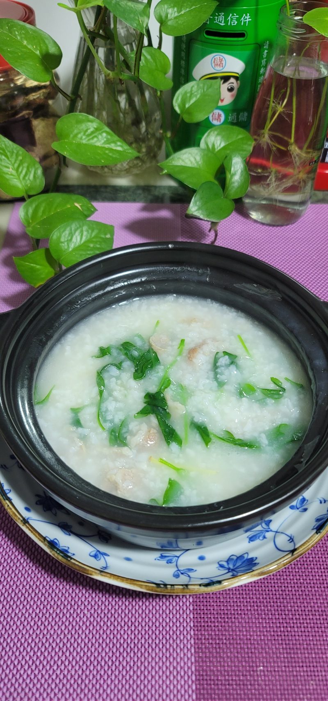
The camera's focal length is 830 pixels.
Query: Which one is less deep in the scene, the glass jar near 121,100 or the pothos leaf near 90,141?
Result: pothos leaf
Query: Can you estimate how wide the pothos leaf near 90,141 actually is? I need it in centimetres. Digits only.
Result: 3.6
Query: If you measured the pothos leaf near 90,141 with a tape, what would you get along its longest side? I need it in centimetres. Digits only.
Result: 6.3
